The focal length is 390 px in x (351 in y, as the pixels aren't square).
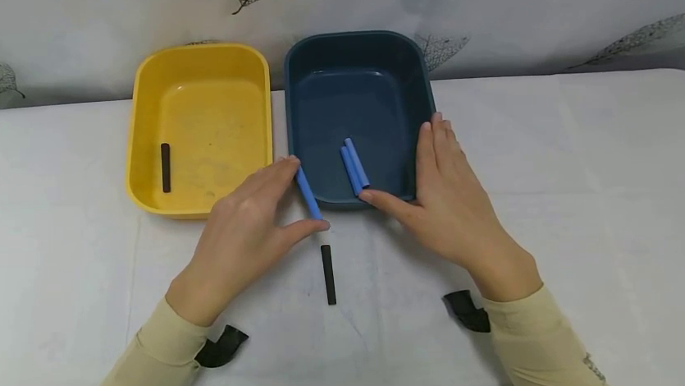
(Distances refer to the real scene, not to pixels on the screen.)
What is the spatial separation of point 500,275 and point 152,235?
372 mm

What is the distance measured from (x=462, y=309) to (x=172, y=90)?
44.9 cm

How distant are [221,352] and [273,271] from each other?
11.8 cm

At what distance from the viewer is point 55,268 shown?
0.395 metres

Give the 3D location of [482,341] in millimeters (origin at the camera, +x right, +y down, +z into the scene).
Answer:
(144, 173, 433)

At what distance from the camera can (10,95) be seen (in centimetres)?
50.9

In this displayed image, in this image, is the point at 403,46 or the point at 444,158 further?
the point at 403,46

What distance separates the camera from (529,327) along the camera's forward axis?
13.89 inches

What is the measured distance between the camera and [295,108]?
1.642 ft

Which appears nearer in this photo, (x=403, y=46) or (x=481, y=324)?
(x=481, y=324)

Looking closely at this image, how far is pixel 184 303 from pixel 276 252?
3.65 inches

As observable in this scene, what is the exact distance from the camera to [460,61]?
0.574m

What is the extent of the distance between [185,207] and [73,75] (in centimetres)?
28.4

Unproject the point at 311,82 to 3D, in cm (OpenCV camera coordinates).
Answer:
(-4.1, -15.7, 50.5)

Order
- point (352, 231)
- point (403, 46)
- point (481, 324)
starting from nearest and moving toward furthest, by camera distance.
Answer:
point (481, 324), point (352, 231), point (403, 46)

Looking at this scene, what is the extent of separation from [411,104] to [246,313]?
35.3cm

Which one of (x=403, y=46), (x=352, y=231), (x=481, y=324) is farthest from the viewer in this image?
(x=403, y=46)

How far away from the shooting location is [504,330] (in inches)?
14.33

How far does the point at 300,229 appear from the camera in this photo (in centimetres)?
36.9

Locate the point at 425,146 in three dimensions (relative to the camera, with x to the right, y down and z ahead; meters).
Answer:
(0.082, -0.052, 0.421)

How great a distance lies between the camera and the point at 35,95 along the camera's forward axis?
20.79 inches

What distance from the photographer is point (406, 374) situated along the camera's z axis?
41.7cm

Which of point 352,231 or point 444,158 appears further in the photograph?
point 352,231
